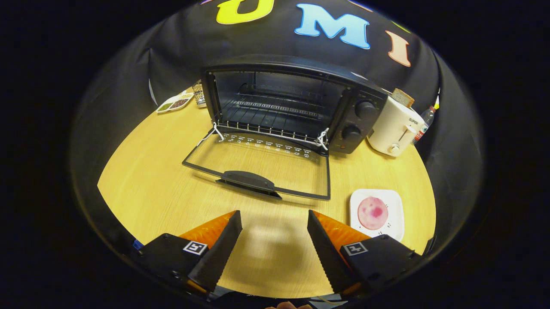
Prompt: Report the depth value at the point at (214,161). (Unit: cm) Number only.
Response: 26

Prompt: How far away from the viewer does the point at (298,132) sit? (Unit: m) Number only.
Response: 0.28

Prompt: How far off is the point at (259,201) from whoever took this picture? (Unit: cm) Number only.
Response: 21

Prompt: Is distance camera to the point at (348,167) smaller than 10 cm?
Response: no

